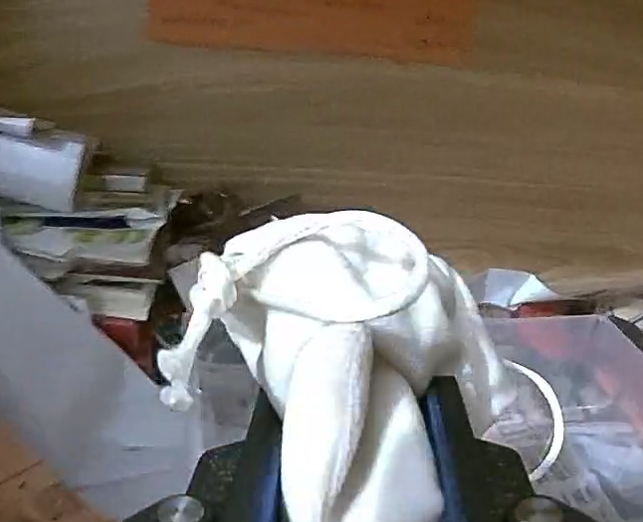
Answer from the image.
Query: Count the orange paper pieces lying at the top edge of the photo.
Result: One
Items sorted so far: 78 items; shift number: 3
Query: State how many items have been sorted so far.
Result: 78 items
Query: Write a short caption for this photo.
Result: Gripper holding a white drawstring bag
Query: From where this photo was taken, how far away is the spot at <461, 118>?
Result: 16.2 in
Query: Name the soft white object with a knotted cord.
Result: A drawstring pouch
